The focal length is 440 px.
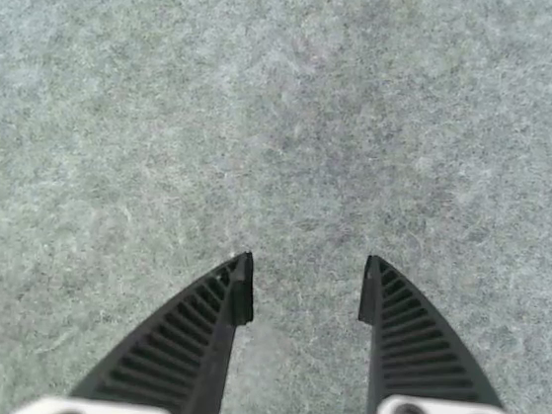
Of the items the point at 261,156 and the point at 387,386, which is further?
the point at 261,156

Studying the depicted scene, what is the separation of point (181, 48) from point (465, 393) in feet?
0.704

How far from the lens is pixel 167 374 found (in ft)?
0.294

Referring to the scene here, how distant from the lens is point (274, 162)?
223 millimetres

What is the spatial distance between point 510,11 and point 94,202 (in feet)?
0.757

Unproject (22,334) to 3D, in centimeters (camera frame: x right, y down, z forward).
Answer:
(-13.3, 6.7, 24.1)

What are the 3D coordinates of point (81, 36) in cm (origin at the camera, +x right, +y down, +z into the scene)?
(-10.7, -9.5, 25.0)

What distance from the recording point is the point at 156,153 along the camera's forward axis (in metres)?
0.236

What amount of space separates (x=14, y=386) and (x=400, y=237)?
0.213 m

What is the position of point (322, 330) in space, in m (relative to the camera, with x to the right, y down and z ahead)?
(0.022, 0.059, 0.212)

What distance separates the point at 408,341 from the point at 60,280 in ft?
0.661

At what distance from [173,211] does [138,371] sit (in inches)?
5.76

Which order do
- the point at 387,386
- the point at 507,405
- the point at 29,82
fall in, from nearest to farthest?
the point at 387,386, the point at 507,405, the point at 29,82

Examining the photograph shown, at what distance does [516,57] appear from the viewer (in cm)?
20.8

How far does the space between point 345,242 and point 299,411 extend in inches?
3.21

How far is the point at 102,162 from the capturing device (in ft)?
0.791

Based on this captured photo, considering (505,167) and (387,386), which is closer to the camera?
(387,386)

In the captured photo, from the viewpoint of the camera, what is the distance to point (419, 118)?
21.3cm

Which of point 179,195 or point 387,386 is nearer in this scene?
point 387,386

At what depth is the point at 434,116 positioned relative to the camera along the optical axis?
211 mm

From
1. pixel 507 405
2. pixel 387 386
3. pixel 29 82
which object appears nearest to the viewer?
pixel 387 386

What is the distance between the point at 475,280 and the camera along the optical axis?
0.664 feet

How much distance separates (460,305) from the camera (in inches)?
7.97
